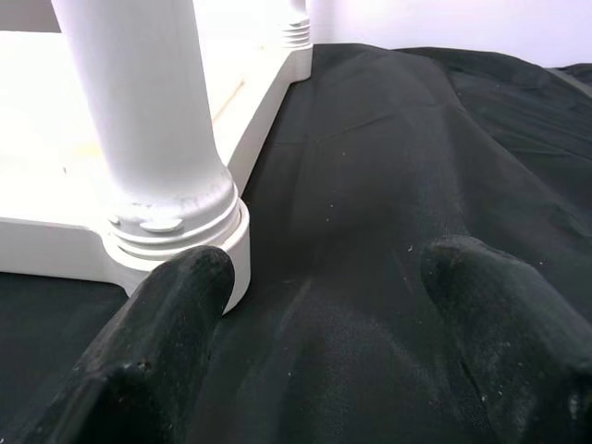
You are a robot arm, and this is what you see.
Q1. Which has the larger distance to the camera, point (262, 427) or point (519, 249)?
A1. The farther one is point (519, 249).

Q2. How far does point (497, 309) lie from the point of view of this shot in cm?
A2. I'd estimate 6.9 cm.

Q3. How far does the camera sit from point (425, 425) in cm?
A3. I'd estimate 12.4 cm.

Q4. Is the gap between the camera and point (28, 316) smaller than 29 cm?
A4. yes

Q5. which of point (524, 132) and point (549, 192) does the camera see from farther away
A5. Probably point (524, 132).

